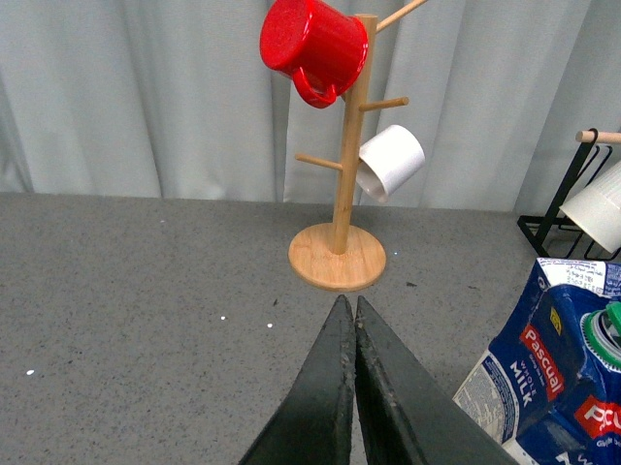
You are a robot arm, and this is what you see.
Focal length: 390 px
Seen from the camera, pixel (268, 429) lies at a depth of 2 inches.
The direct distance between pixel (268, 429) and pixel (132, 387) works out to 14 inches.
Of pixel (172, 129) and pixel (110, 394), the more distant from the viewpoint is pixel (172, 129).
